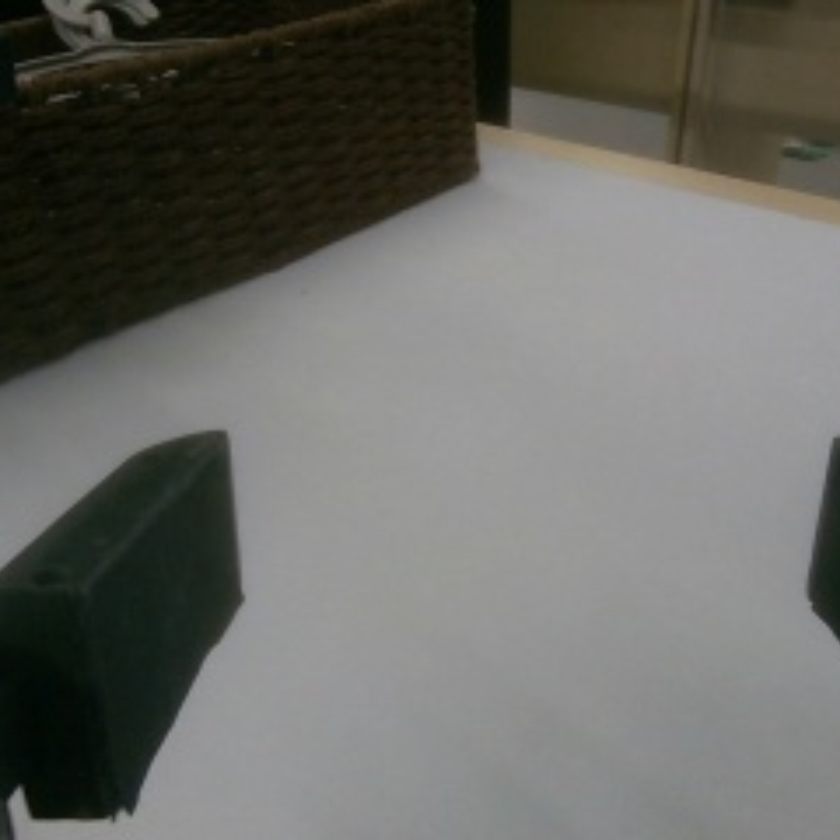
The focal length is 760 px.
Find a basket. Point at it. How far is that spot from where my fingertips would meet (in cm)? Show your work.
Where the fingertips would meet: pixel (513, 464), depth: about 11.2 cm
Basket: pixel (173, 166), depth: about 37.4 cm
Ahead = object depth - fingertip depth = 37.4 - 11.2 = 26.2 cm
Right of the fingertips: about -14.7 cm
Down from the fingertips: about -13.2 cm
Straight-line distance = sqrt(ahead^2 + right^2 + down^2) = sqrt(26.2^2 + (-14.7)^2 + (-13.2)^2) = 32.8 cm
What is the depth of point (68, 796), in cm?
6.9
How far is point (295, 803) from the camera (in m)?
0.19
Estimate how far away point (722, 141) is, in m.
1.87
